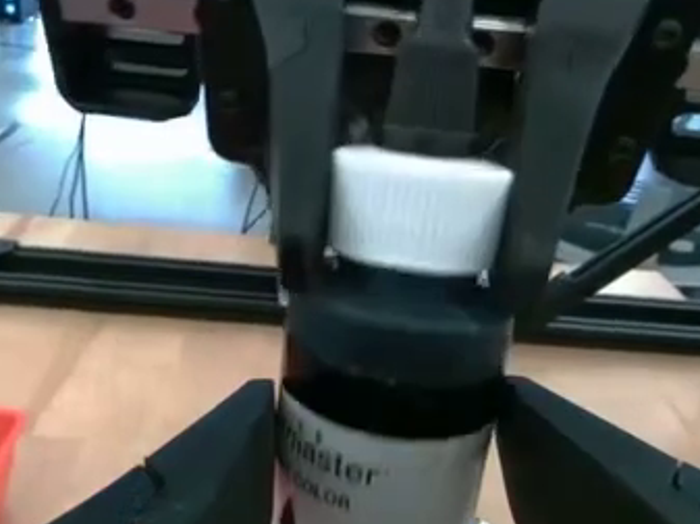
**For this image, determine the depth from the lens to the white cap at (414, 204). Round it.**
about 9cm

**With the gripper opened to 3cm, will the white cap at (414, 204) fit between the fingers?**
yes

